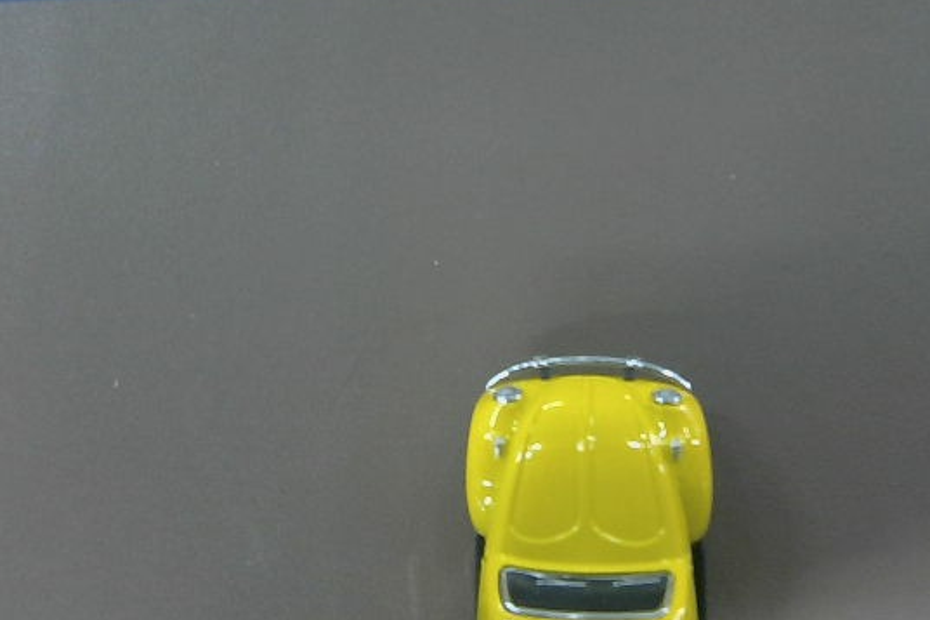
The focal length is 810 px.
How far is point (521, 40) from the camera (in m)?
0.211
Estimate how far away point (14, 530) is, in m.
0.180
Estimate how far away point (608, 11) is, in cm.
21.3
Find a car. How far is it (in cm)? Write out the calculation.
Pixel: (587, 450)
Endpoints: (467, 502), (712, 502)
Apparent size = 712 − 467 = 245 px
Actual size ≈ 4.4 cm
Depth = focal length × actual size / apparent size = 810 × 4.4 / 245 = 14.5 cm
